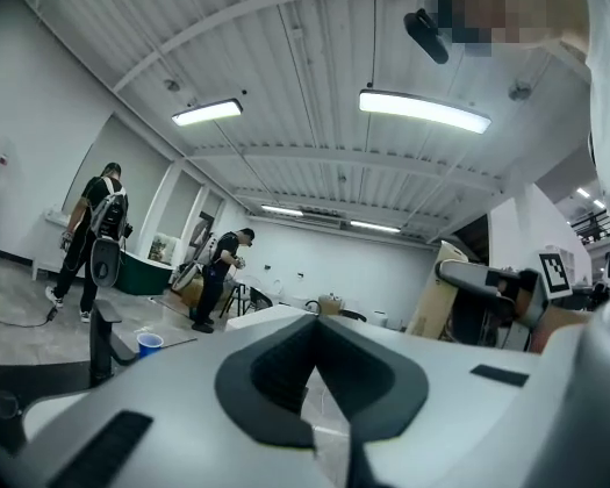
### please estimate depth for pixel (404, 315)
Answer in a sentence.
In this image, the depth of pixel (404, 315) is roughly 417.8 centimeters.

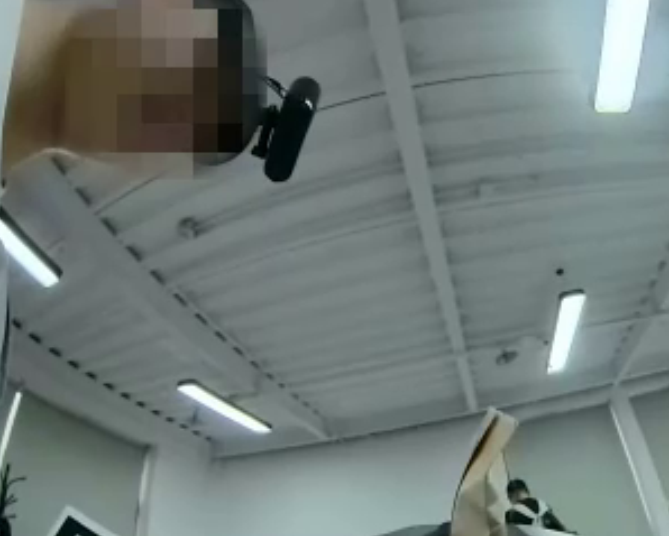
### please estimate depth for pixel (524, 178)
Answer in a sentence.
In this image, the depth of pixel (524, 178) is roughly 174.4 centimeters.

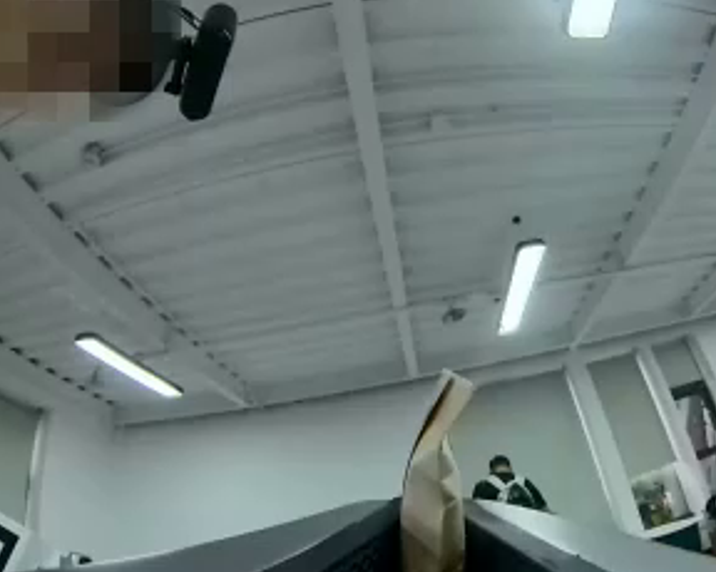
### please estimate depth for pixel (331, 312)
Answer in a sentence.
In this image, the depth of pixel (331, 312) is roughly 312.3 centimeters.

